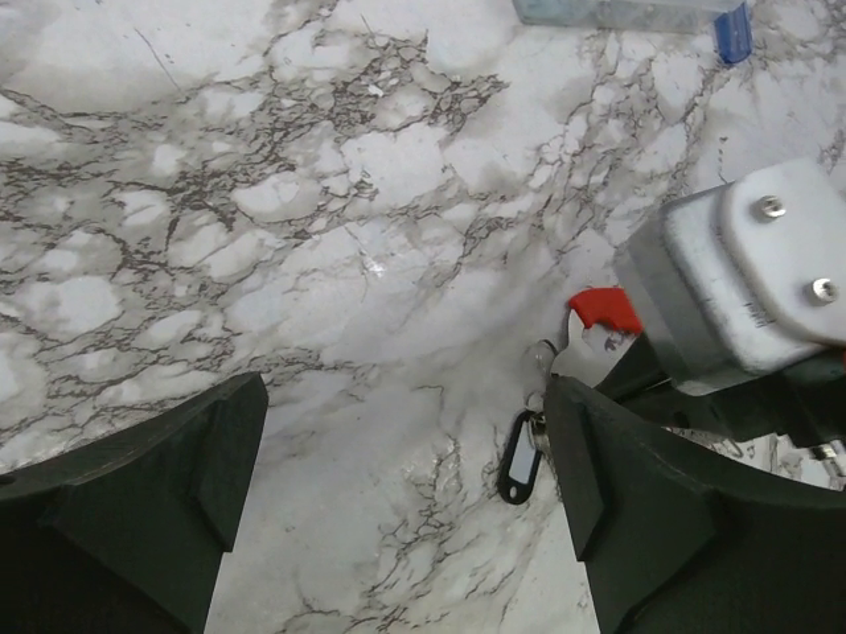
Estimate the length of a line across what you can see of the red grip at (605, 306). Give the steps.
True size ~ 2.3 cm
Opposite edges: (604, 324), (608, 288)
Size in pixels = sqrt((608 - 604)**2 + (324 - 288)**2) = 36 px
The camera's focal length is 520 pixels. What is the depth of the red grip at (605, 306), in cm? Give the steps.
Depth = focal length * true size / size in pixels = 520 * 2.3 / 36 = 33.2 cm
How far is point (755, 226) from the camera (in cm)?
10.6
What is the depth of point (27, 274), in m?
0.189
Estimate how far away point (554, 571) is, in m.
0.264
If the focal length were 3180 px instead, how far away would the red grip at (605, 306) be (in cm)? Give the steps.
Depth = focal length * true size / size in pixels = 3180 * 2.3 / 36 = 203.2 cm
